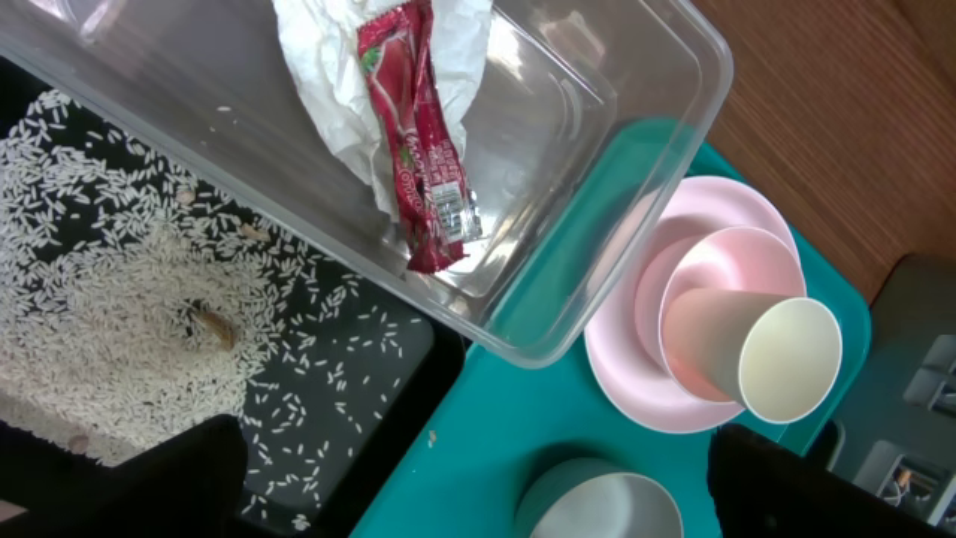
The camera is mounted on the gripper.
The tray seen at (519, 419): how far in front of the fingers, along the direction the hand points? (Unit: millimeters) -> Roughly 189 millimeters ahead of the tips.
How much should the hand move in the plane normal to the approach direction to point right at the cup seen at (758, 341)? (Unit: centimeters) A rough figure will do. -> Aligning the claw with the cup seen at (758, 341) in the tool frame takes 16 centimeters to the right and 8 centimeters down.
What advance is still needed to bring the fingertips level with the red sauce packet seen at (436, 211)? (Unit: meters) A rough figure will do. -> Estimated 0.19 meters.
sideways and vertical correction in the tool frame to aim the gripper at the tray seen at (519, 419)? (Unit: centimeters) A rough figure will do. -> You'd move 3 centimeters to the right and 17 centimeters down.
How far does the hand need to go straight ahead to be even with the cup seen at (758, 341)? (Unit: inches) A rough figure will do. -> I'd say 6 inches.
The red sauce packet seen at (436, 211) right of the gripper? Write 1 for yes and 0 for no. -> 0
